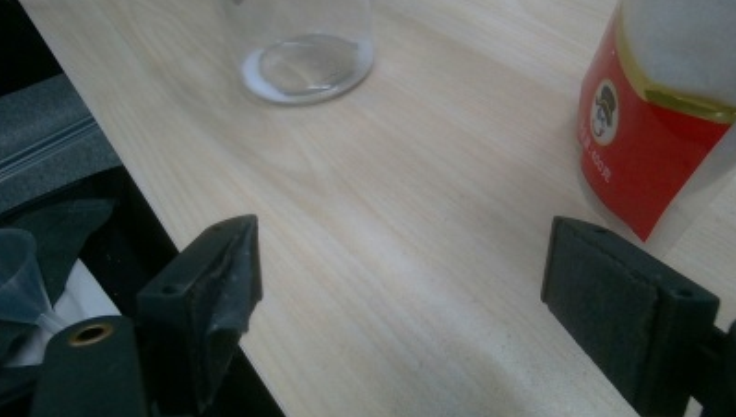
Prompt: In this picture, how far from the camera is point <683, 202>?
Response: 0.123 meters

Prompt: From this vantage point, how far off is point <729, 305>?
Response: 0.138 meters

Prompt: Which sits further from the lens, point <648, 117> or point <76, 218>?
Response: Point <76, 218>

Prompt: Looking at this photo, what's the depth of point <447, 207>?
Response: 0.170 meters

